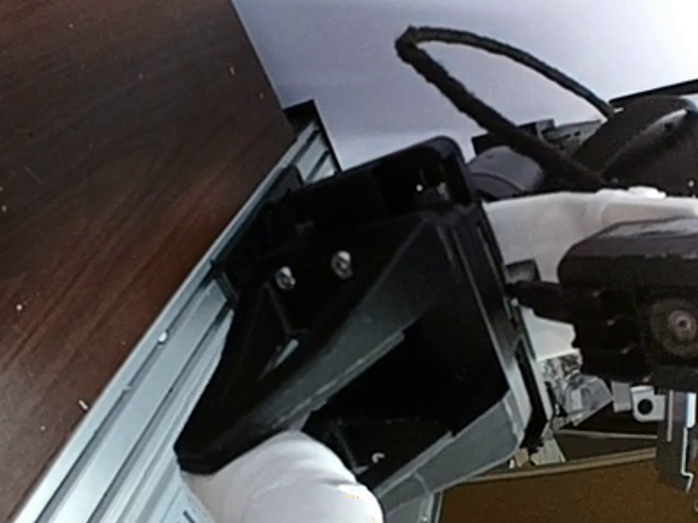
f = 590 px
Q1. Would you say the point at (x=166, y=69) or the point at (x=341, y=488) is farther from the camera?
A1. The point at (x=166, y=69)

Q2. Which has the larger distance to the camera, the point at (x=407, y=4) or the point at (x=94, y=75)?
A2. The point at (x=407, y=4)

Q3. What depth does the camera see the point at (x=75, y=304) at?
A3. 32.2 centimetres

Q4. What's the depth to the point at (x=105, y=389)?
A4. 32.9 centimetres

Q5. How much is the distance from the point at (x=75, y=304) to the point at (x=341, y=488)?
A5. 27.8 centimetres

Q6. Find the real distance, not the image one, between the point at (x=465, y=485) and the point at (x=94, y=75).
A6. 286.5 centimetres

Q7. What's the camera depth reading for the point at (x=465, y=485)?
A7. 283.0 centimetres

